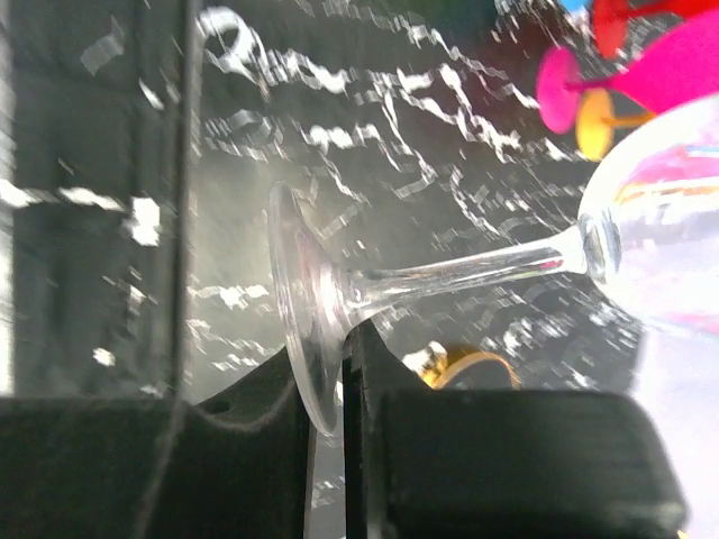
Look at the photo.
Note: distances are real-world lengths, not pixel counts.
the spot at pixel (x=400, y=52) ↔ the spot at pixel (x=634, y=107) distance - 405mm.
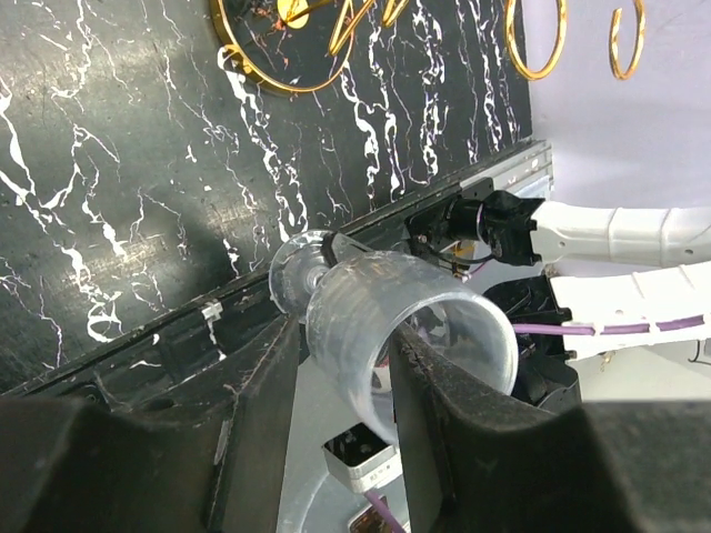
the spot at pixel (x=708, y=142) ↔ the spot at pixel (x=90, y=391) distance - 833mm.
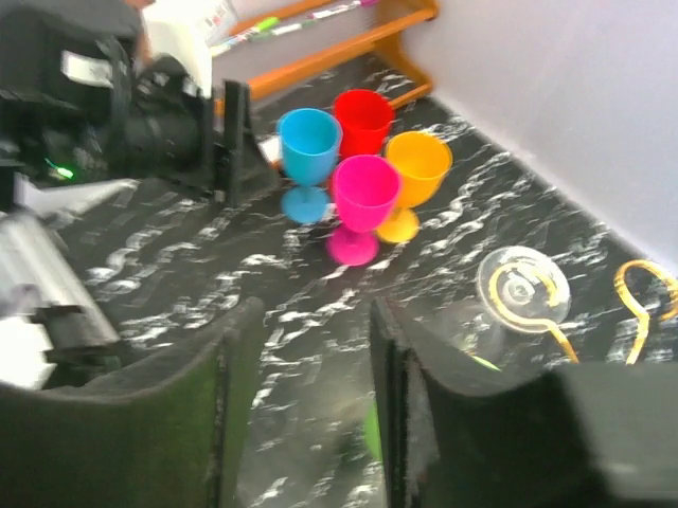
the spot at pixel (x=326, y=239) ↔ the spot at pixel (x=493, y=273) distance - 381mm.
